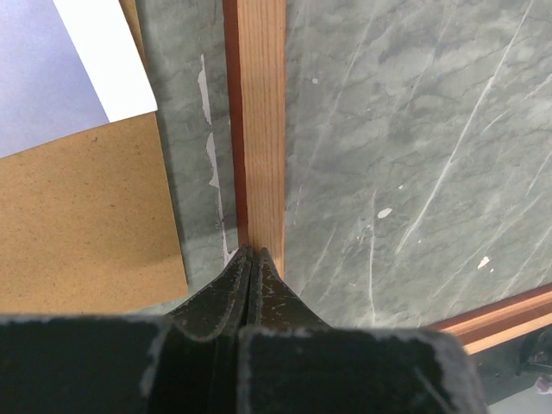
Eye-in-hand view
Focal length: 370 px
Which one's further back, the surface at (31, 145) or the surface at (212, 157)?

surface at (212, 157)

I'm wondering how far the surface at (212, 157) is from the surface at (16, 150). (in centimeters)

6.4

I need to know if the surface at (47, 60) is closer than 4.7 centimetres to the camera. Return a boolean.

False

